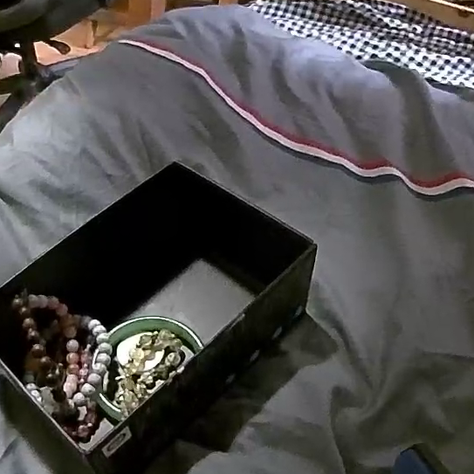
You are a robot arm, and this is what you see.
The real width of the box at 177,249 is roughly 13.2 centimeters.
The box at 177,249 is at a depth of 39.2 centimeters.
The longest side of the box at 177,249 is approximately 19.5 centimeters.
